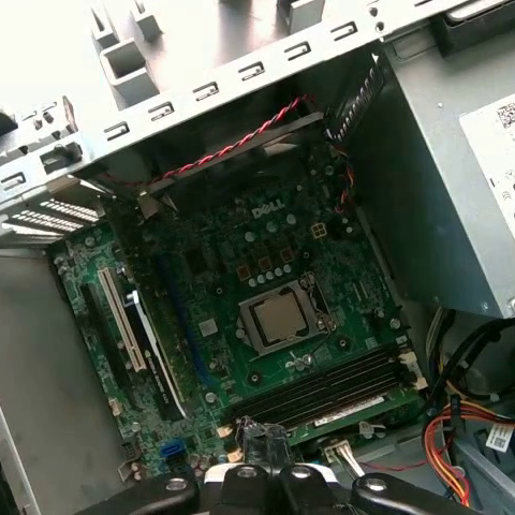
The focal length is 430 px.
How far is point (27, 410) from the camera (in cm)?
25.5
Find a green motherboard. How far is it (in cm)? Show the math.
Location: (256, 290)
Edges: (92, 361), (375, 255)
Apparent span = √((375 − 92)² + (361 − 255)²) = 302 px
Real span ≈ 24.4 cm
Distance from the camera = focal length × real span ÷ apparent span = 430 × 24.4 ÷ 302 = 34.7 cm
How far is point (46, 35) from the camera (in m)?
0.377
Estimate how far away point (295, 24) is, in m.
0.339
